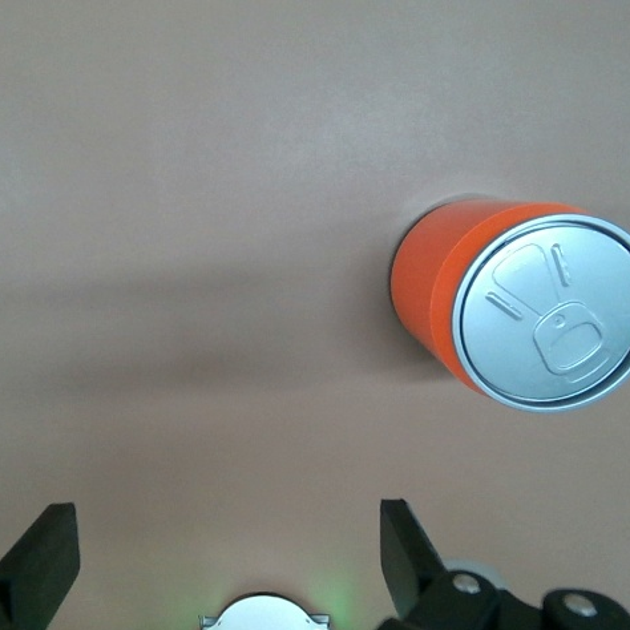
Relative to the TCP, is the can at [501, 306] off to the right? yep
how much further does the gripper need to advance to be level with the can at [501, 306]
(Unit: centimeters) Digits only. 24.9
